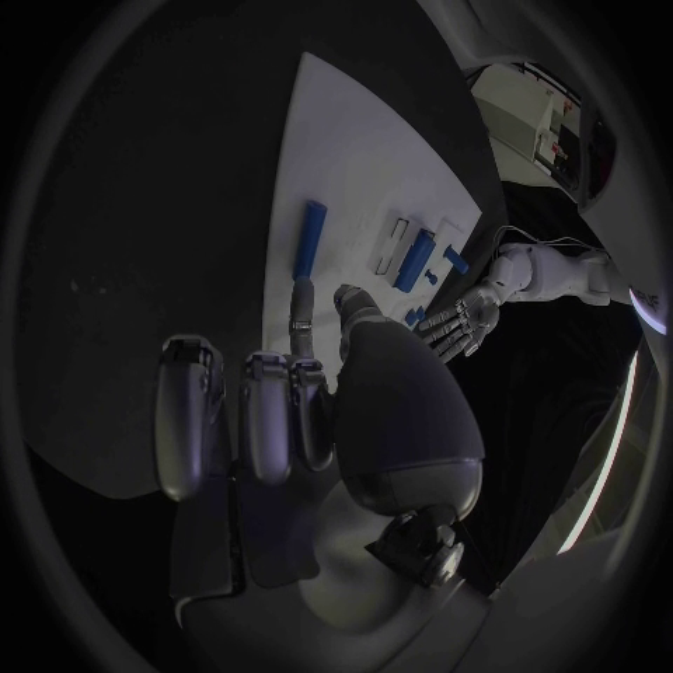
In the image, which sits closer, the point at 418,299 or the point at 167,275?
the point at 167,275

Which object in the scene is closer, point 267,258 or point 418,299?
point 267,258

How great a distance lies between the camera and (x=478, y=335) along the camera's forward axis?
0.34 metres

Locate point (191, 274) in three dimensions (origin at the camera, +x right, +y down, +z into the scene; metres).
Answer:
(-0.095, -0.033, 0.104)

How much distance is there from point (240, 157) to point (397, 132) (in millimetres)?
120

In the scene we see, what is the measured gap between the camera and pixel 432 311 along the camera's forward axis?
1.508ft

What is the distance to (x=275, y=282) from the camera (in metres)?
0.15

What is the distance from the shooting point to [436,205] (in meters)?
0.20

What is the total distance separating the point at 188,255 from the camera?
0.314 feet

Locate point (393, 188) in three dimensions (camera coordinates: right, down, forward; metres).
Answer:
(0.056, -0.109, 0.149)

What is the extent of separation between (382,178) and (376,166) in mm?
13

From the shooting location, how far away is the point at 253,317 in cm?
15.8

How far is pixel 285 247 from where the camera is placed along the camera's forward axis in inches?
5.17

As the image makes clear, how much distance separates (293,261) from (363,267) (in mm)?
84

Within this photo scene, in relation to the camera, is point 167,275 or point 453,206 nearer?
point 167,275

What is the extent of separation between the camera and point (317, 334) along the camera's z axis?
0.21 meters

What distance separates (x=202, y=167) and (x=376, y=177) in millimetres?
126

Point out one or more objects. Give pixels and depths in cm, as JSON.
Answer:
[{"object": "bar", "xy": [313, 236], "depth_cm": 12.0}]
